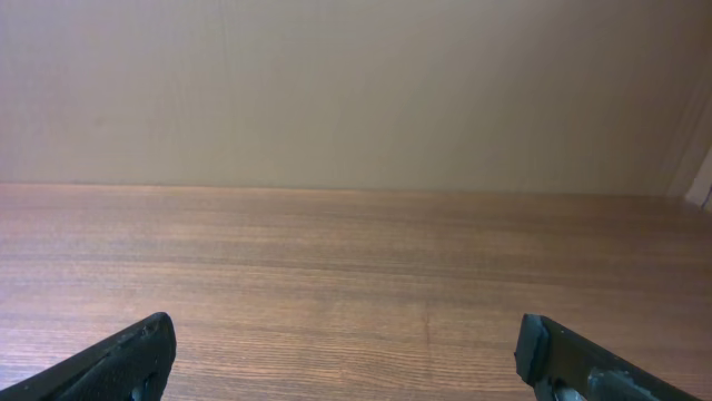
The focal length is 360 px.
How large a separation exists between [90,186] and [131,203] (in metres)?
0.133

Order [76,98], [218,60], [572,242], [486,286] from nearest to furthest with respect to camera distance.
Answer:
[486,286] → [572,242] → [218,60] → [76,98]

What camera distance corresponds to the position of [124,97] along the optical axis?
23.38 inches

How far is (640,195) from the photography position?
614 mm

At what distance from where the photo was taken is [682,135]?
0.565 metres

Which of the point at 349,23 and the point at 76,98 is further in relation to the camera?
the point at 76,98

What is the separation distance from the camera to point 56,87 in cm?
59.3

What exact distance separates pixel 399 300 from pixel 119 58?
0.564 metres

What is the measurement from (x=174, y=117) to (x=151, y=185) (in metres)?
0.141

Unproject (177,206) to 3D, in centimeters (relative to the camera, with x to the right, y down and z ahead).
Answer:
(-28.1, 1.1, 57.7)

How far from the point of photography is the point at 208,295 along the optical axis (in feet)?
1.267

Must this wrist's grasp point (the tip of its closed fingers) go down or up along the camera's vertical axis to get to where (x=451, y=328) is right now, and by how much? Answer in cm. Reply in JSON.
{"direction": "down", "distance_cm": 8.8}

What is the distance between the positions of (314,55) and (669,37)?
50.9cm

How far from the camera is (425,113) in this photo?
0.577 meters

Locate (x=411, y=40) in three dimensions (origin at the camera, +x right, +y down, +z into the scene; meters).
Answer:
(0.087, -0.234, 0.531)

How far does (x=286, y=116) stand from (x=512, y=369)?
0.471 metres

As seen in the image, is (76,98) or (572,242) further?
(76,98)

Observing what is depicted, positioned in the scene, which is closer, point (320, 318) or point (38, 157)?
point (320, 318)

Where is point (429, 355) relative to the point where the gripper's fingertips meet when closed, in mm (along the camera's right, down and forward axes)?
(68, 102, 220)

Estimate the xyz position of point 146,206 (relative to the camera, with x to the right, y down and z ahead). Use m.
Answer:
(-0.332, 0.011, 0.577)

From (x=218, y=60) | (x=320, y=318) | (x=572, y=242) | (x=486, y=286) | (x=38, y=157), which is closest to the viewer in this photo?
(x=320, y=318)

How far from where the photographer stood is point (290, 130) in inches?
23.74

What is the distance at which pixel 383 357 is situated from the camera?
1.030 ft

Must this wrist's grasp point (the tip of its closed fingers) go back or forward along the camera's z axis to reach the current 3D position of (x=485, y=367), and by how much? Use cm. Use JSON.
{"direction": "forward", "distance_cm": 21.0}

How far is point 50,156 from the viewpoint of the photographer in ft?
2.132

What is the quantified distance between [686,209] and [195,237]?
74.5 centimetres

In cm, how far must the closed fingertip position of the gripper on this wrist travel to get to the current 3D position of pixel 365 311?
28.2
